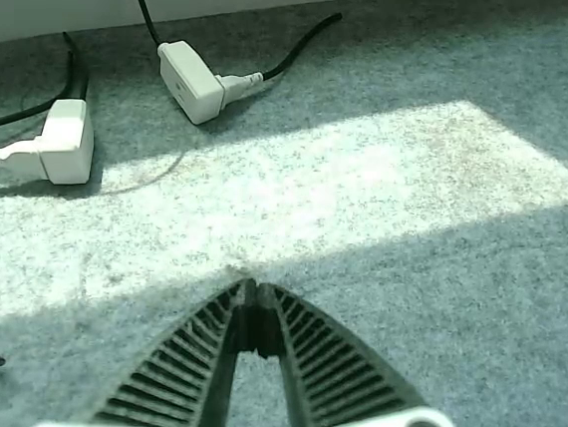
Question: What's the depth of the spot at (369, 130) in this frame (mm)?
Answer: 295 millimetres

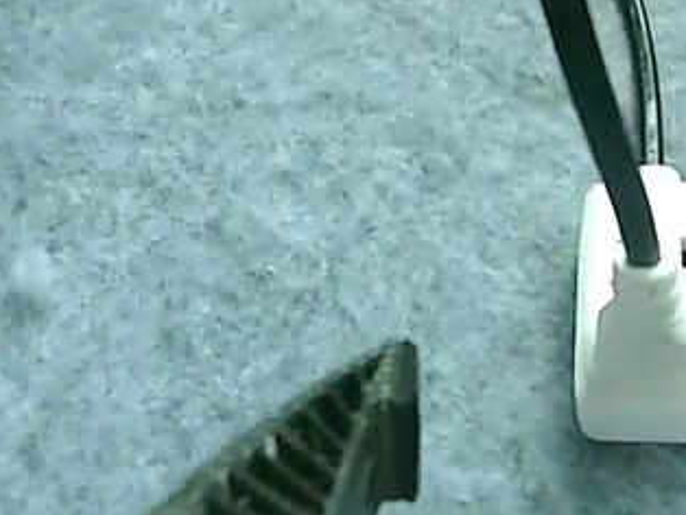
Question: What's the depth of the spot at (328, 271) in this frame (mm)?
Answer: 215 millimetres

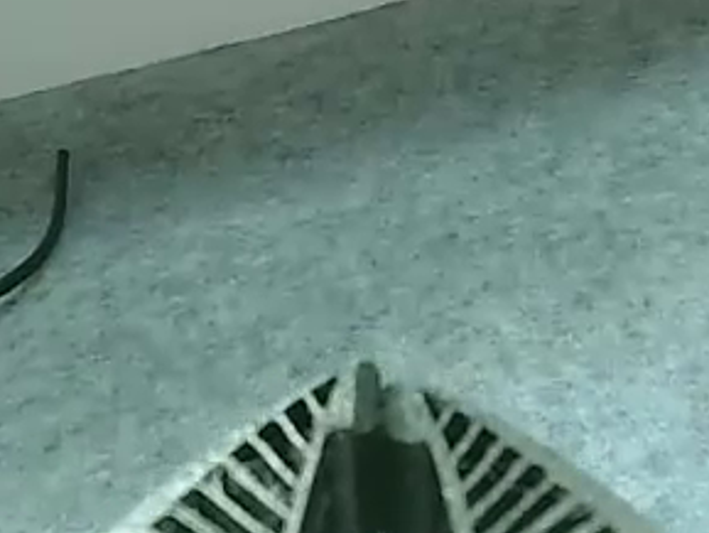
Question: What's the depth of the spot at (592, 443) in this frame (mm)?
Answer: 257 millimetres

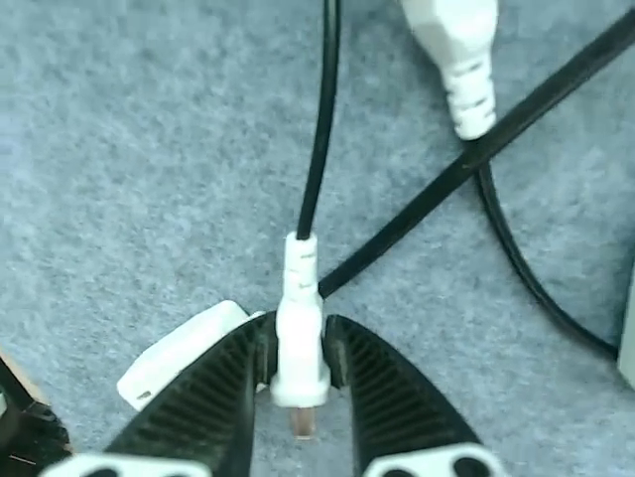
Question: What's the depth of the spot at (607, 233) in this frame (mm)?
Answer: 117 millimetres

